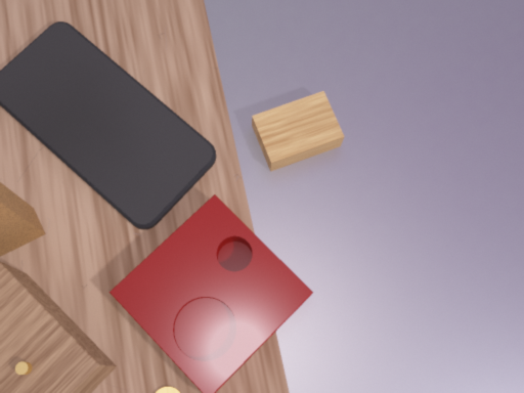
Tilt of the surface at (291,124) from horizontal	0°
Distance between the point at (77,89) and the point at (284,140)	14.0 centimeters
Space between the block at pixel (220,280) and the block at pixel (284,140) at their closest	4.0 centimeters
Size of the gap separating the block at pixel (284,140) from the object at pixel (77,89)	2.9 centimeters
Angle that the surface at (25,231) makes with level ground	90°
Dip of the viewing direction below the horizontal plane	74°
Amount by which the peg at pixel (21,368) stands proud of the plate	0.6 centimeters
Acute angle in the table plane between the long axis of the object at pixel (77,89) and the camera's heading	53°
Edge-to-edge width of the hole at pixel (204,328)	3.6 centimeters
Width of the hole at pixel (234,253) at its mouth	2.1 centimeters
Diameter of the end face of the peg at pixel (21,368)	0.6 centimeters
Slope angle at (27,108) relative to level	0°
